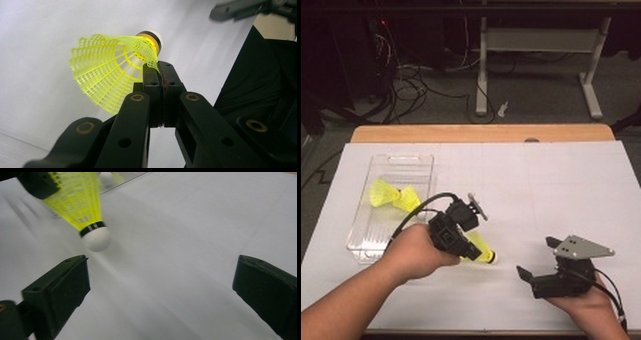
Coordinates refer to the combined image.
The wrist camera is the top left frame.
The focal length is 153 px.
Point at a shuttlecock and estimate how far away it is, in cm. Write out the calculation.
Position in the image: (108, 73)
Opposite edges: (82, 90), (145, 31)
Size in the image = √((145 − 82)² + (90 − 31)²) = 86 px
True size ≈ 7.7 cm
Distance from the camera = focal length × true size / size in the image = 153 × 7.7 / 86 = 13.7 cm
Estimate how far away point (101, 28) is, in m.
0.17
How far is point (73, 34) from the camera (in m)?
0.16
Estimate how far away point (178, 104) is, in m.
0.09
